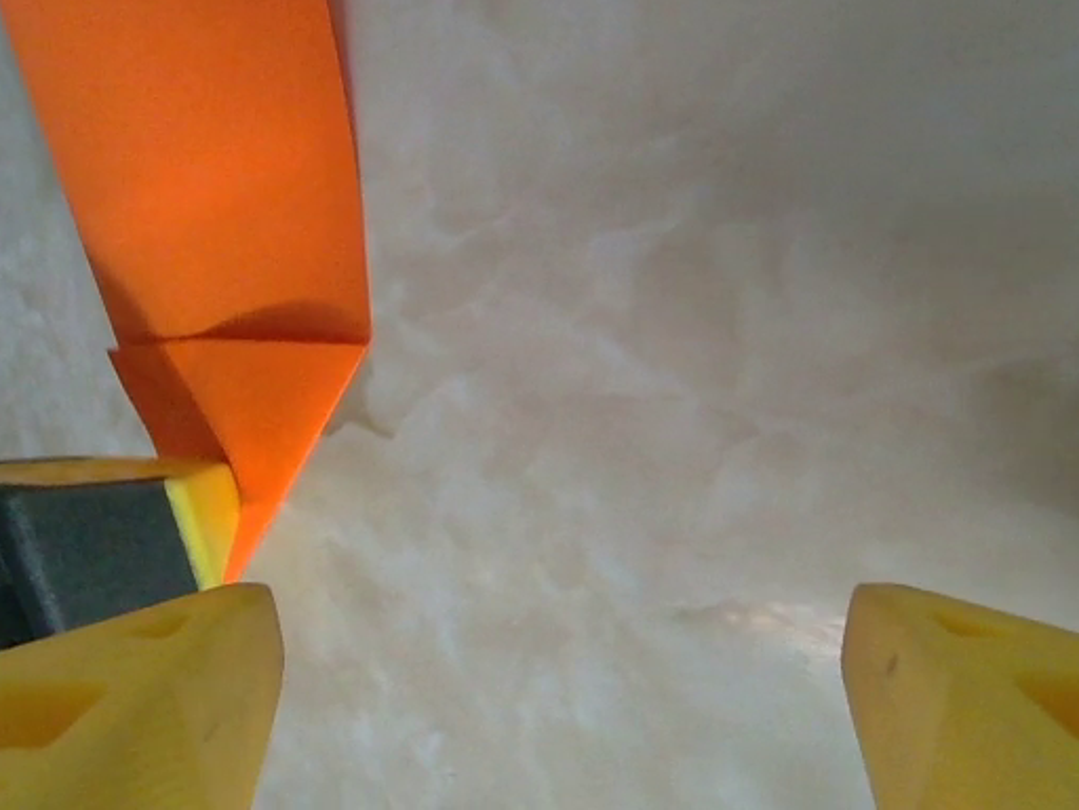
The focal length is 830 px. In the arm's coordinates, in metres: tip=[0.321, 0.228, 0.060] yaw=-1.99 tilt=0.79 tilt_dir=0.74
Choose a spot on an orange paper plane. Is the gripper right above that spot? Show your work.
Orange paper plane: at (175, 49)
Spot straight below the gripper: (776, 502)
Error right in the image: about -0.159 m
Error up in the image: about 0.084 m
Image right, in the arm's axes = (cos(yaw), sin(yaw)) = (cos(-1.99), sin(-1.99)) = (-0.407, -0.913)
Image up, in the arm's axes = (-sin(yaw), cos(yaw)) = (0.913, -0.407)
Move = error right * image right + error up * image up = -0.159 * (-0.407, -0.913) + 0.084 * (0.913, -0.407) = (0.141, 0.111) m
New position = tip + move = (0.321, 0.228) + (0.141, 0.111) = (0.462, 0.339) m
Length of the move = sqrt(0.141^2 + 0.111^2) = 0.179 m
Lined up (within 0.02 m)? 0.179 >= 0.02, so no
